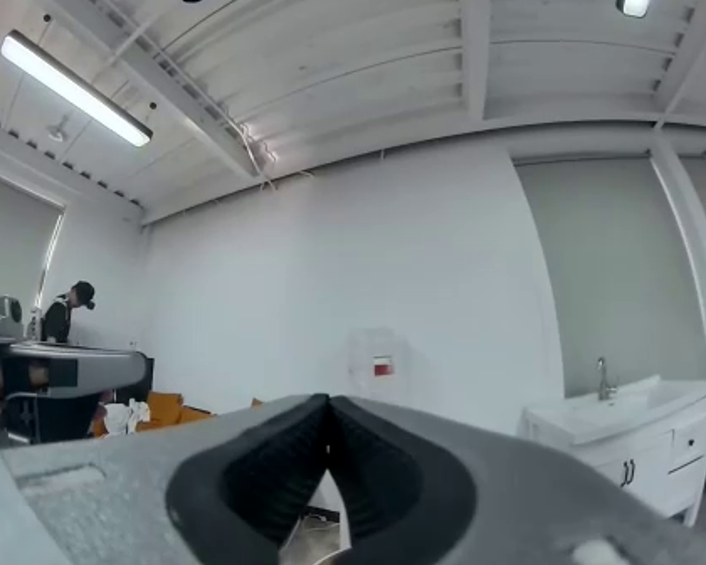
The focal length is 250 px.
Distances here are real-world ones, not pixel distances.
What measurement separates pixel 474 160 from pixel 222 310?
2.433 m

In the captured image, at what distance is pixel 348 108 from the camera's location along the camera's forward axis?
169.1 cm

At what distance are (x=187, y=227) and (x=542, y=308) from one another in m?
3.362

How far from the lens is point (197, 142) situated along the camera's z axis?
5.875 feet

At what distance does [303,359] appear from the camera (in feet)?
5.754

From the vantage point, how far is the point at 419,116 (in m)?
1.797

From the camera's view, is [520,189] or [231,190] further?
[231,190]

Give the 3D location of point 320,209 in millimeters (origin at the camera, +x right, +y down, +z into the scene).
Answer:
(-267, -610, 2039)

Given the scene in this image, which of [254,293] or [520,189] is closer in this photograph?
[520,189]

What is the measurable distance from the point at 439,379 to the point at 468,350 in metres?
0.244

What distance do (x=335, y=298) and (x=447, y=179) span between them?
1.231 metres

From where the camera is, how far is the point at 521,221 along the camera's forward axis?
157.4 cm

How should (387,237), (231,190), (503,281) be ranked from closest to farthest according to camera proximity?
(503,281) → (387,237) → (231,190)

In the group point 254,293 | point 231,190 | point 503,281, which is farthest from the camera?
point 231,190

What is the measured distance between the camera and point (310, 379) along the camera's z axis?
1704 mm

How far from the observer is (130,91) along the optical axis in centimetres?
114.1

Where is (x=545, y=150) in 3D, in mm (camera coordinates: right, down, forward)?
(1640, -1063, 1724)

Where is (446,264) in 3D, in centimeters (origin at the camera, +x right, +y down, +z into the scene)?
(62.1, -11.3, 165.3)

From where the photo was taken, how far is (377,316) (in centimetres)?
169.2

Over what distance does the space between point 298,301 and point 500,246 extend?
147.1 centimetres

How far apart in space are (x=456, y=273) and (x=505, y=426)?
3.241 feet

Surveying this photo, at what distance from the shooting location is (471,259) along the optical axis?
5.293 feet

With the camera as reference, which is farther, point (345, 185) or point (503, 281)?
point (345, 185)
